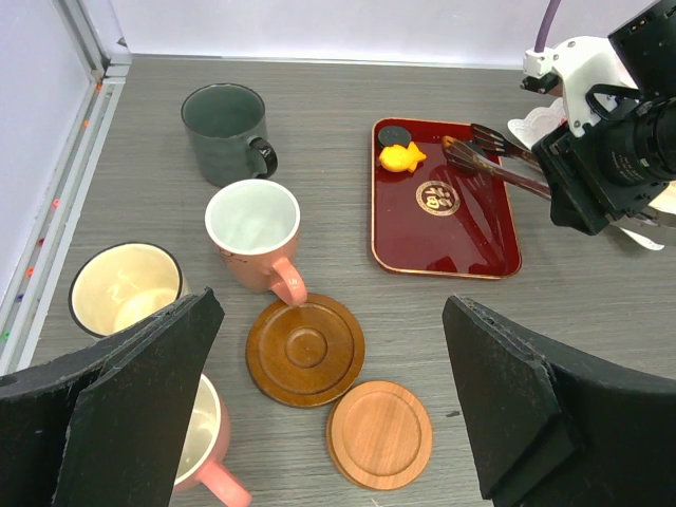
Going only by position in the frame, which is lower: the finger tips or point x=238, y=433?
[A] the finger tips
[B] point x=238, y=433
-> [B]
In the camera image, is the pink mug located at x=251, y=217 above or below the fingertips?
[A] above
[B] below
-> [A]
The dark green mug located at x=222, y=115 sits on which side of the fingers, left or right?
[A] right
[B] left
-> [B]
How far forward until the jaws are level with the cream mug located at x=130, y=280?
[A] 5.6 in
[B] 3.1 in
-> [A]
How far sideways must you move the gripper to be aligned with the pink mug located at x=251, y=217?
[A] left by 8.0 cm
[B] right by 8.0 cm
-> [A]
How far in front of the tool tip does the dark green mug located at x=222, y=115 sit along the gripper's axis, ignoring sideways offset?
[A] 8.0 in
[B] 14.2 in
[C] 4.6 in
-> [B]
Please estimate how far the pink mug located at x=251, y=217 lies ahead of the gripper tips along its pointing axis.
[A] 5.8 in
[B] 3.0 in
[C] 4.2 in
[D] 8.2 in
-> [D]
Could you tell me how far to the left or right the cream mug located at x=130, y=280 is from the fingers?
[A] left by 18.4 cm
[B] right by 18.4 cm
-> [A]
